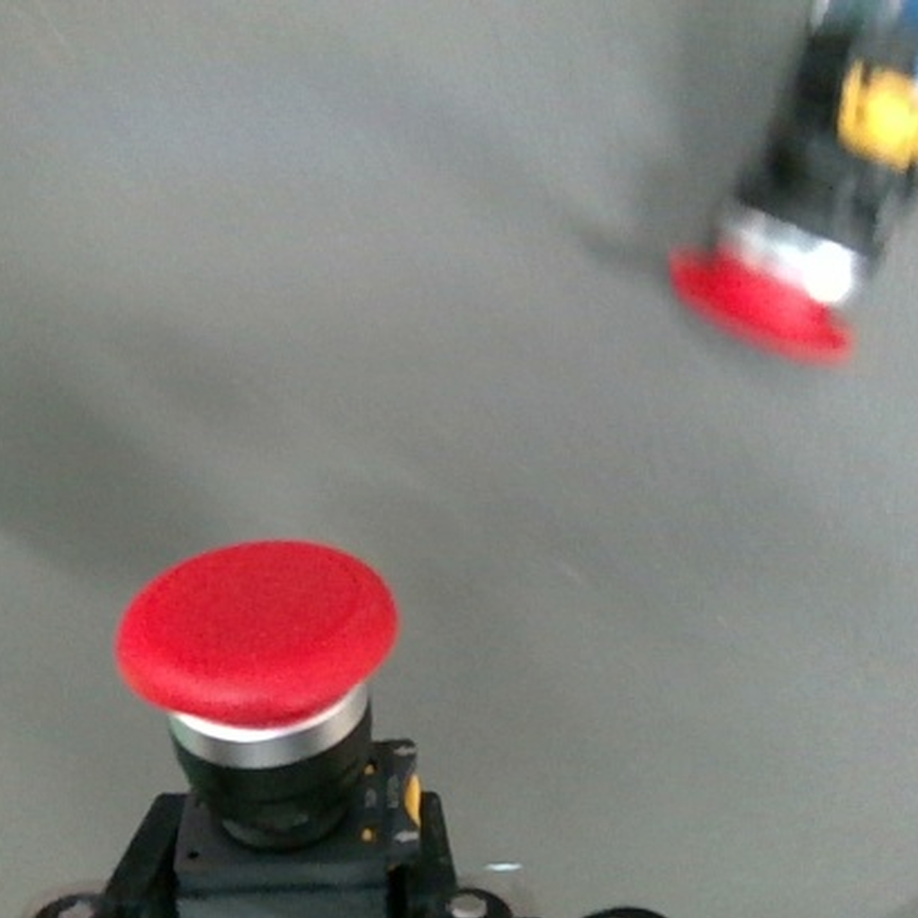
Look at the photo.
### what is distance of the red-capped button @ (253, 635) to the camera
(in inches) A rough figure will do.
That's 5 inches.

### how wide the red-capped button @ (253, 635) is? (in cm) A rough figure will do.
The red-capped button @ (253, 635): about 4 centimetres.

